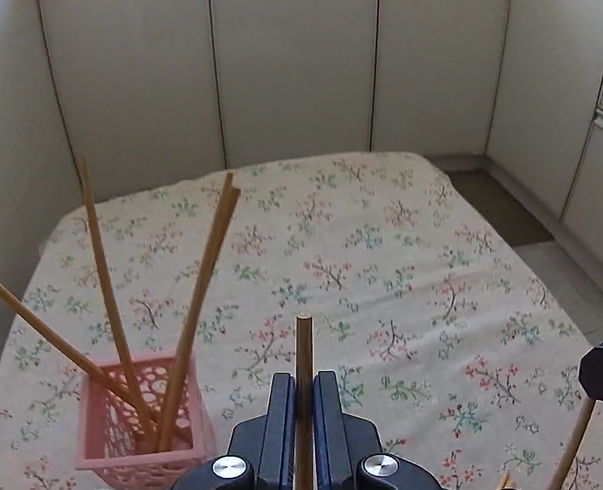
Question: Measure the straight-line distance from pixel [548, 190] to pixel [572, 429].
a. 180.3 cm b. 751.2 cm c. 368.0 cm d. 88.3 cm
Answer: d. 88.3 cm

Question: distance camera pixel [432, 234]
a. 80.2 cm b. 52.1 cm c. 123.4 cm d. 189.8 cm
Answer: b. 52.1 cm

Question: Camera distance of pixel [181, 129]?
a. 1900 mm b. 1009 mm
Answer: b. 1009 mm

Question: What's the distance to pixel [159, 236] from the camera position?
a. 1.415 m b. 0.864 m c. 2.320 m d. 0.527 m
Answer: d. 0.527 m

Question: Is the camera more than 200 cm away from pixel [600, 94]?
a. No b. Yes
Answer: a. No

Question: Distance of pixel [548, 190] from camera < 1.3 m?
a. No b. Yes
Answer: b. Yes

